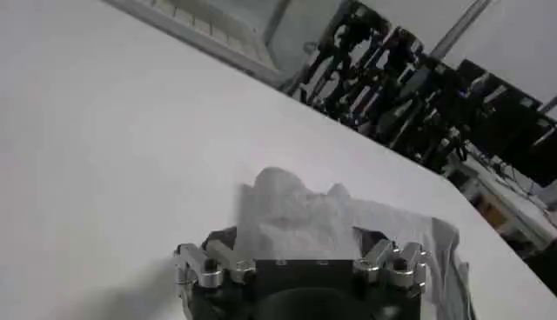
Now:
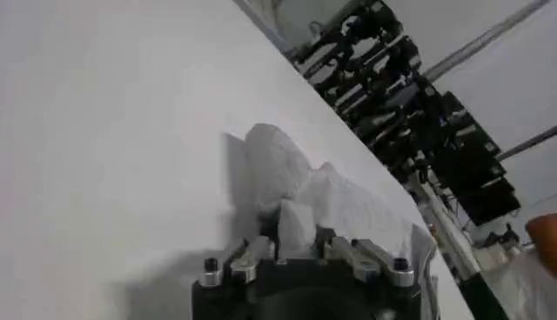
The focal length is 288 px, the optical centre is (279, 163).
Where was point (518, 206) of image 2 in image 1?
out of view
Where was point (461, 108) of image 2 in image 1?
[482, 72]
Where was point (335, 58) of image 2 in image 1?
[336, 71]
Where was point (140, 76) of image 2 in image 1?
[164, 170]
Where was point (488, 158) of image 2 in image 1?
[530, 114]
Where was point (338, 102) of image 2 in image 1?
[352, 107]
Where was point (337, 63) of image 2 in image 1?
[338, 75]
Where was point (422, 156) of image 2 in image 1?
[457, 133]
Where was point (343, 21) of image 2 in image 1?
[334, 33]
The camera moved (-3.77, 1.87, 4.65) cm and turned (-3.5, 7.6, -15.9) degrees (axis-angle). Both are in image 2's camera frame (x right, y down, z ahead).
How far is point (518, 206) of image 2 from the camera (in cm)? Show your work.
In image 1: out of view, so can't triangulate
Estimated depth ~ 187.4 cm
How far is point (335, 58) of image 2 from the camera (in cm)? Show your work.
In image 1: (336, 71)
Lens distortion: small
Without the rotation = (336, 71) rotated by (3.5, -7.6, 15.9) degrees = (323, 68)
Shift in x = 323 - 335 = -12 px
Pixels from centre = 323 - 279 = 44 px
Depth = (focal length * move right - pixels from centre * move ahead) / shift = (288 * (-3.77) - 44 * 4.65) / (-12) = (-1085.76 - 204.6) / (-12) = -1290.36 / (-12) = 107.5 cm
